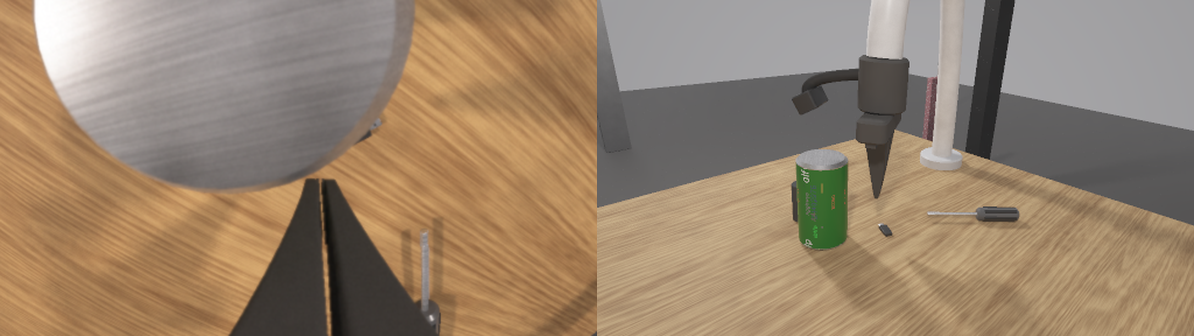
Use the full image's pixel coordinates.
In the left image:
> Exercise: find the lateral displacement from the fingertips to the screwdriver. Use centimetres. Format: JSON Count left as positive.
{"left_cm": -8.0}
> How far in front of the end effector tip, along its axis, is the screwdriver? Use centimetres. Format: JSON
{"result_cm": 4.6}
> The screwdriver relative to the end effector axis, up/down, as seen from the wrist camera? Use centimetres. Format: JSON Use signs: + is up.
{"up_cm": -14.0}
